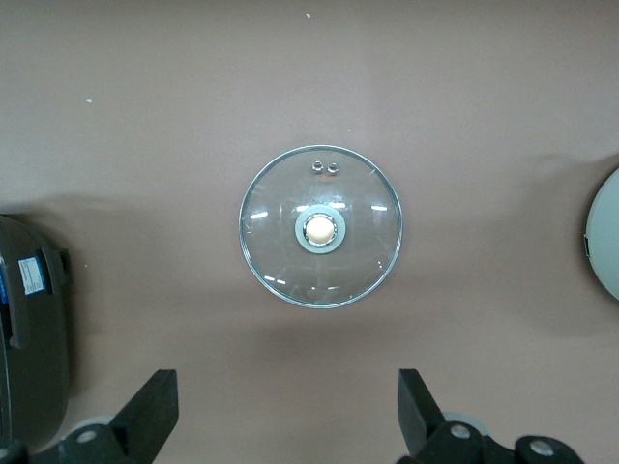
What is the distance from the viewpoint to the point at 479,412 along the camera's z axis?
0.573 m

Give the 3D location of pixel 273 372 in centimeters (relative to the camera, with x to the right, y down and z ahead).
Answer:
(-6.0, 21.0, 57.4)

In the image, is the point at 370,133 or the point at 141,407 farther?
the point at 370,133

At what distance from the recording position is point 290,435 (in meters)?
0.583

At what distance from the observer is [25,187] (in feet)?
1.826

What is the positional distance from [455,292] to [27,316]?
1.862 ft

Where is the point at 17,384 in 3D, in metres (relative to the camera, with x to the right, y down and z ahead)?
(-0.350, 0.176, 0.442)

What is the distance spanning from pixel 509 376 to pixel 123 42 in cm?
75.7

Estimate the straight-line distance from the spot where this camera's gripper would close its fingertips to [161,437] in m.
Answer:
0.055

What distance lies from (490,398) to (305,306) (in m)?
0.319

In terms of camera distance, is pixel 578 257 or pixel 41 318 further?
pixel 578 257

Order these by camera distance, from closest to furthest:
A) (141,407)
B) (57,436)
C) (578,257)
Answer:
(141,407) → (578,257) → (57,436)

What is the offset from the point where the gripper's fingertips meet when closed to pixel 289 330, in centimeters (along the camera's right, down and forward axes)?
(-2.4, 8.0, 40.4)

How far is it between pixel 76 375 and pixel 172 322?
0.178 m

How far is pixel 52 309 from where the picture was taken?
501mm

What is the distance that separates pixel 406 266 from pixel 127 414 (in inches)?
18.98

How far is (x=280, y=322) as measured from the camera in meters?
0.567

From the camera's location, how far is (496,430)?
57.5 cm

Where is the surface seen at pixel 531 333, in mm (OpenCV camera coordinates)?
(330, 148, 561)

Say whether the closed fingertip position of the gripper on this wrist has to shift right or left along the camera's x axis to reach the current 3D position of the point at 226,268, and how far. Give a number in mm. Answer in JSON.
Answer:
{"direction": "left", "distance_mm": 118}

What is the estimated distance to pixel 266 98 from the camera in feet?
1.767

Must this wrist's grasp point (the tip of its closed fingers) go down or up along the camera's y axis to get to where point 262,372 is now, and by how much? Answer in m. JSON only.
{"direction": "down", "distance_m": 0.148}

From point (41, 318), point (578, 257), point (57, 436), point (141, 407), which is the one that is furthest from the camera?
point (57, 436)

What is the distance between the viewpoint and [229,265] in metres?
0.562

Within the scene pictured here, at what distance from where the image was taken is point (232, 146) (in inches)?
21.49

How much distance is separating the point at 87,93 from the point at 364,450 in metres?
0.683

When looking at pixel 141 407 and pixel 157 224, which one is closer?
pixel 141 407
